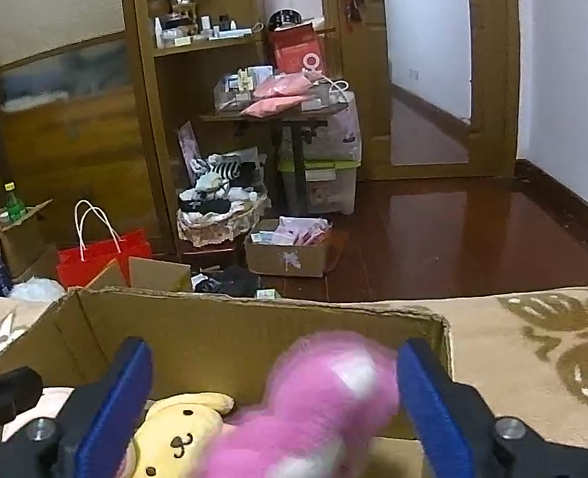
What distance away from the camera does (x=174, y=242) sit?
4.617ft

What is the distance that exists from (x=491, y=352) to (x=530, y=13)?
1.934m

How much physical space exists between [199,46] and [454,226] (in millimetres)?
1131

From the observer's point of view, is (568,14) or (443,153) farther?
(443,153)

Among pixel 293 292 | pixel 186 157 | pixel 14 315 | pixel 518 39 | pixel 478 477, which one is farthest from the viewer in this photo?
pixel 518 39

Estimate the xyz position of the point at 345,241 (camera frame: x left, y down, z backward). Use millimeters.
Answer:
(-185, 10, -1505)

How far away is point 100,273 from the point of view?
33.27 inches

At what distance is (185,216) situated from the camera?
49.56 inches

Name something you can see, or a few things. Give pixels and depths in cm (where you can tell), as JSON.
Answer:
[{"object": "pink bear", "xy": [284, 458]}, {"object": "box", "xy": [236, 335], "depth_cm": 24.7}]

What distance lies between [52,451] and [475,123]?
6.802 feet

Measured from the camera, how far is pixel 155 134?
1.247 m

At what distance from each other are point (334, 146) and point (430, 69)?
0.726 meters

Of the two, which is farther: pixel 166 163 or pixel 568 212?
pixel 568 212

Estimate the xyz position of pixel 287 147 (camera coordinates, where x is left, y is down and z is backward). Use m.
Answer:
(0.023, -0.334, -1.520)

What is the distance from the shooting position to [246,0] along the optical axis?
1.291 metres

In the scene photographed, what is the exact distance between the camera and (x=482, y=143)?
187.7cm

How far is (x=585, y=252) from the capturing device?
1307 mm

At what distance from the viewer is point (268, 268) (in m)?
1.256
